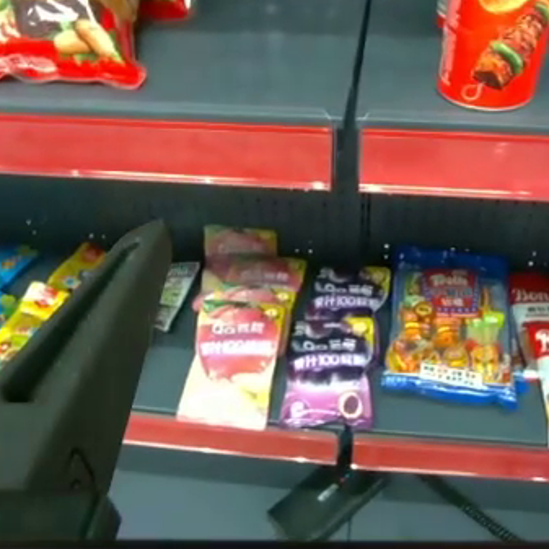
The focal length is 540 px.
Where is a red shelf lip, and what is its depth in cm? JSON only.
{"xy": [237, 155], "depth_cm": 34.6}
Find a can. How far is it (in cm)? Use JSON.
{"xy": [500, 12], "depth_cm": 30.3}
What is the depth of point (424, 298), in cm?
71.1
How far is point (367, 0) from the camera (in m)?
0.499
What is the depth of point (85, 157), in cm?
35.8
